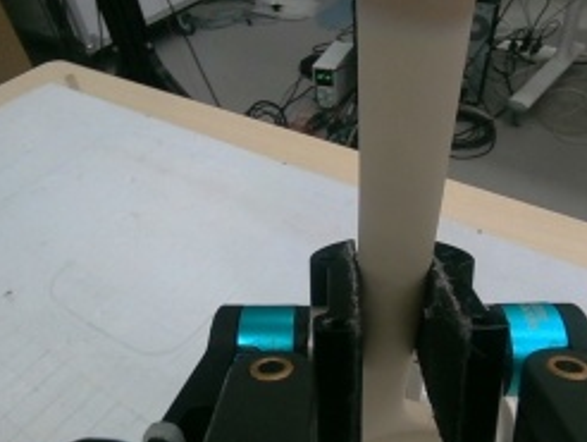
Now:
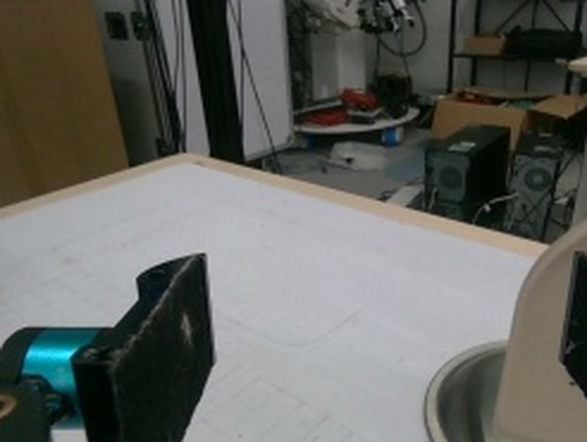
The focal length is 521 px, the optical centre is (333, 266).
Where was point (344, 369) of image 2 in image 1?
hidden
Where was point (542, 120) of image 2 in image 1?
out of view
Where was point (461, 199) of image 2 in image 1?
hidden
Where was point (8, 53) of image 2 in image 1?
out of view
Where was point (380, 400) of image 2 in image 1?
hidden
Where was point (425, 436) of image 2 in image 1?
out of view
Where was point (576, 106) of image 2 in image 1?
out of view
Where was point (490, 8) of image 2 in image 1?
out of view
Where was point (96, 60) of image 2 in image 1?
out of view
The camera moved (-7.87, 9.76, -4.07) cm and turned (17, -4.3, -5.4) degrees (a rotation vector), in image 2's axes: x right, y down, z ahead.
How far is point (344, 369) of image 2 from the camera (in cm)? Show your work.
In image 1: hidden, so can't triangulate
Depth by eye ≈ 35.0 cm
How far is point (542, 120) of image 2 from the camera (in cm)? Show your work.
In image 1: out of view, so can't triangulate
Depth by eye ≈ 241.6 cm
